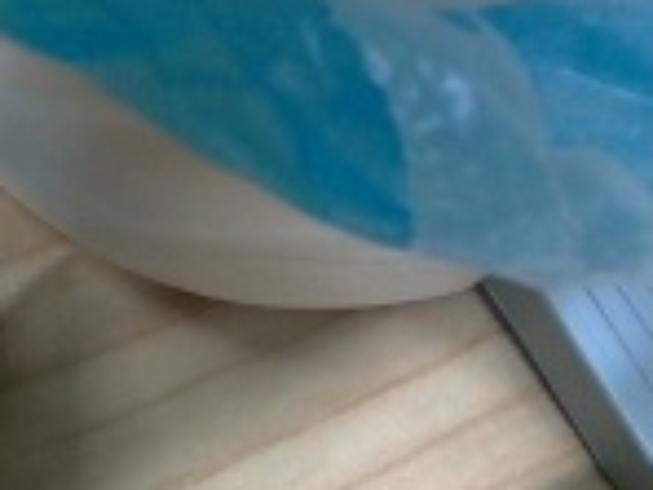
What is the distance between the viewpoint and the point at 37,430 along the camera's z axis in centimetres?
9.9

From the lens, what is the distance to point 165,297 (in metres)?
0.106

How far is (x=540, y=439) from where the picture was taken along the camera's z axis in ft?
0.345

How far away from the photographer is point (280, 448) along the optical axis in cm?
10.1

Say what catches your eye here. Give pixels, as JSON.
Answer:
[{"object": "bin", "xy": [94, 187]}]

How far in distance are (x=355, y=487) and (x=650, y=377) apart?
0.033 metres

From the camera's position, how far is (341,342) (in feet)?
0.349

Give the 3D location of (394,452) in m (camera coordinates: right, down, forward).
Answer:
(0.007, 0.021, 0.103)

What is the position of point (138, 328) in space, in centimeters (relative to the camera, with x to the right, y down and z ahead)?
(-2.0, 0.9, 10.4)

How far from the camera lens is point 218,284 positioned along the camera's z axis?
0.100 metres

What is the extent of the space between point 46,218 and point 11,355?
0.015 meters

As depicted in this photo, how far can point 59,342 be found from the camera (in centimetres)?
10.2

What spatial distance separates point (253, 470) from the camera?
0.328 ft

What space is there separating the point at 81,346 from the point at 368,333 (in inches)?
1.22

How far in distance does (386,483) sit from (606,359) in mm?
26
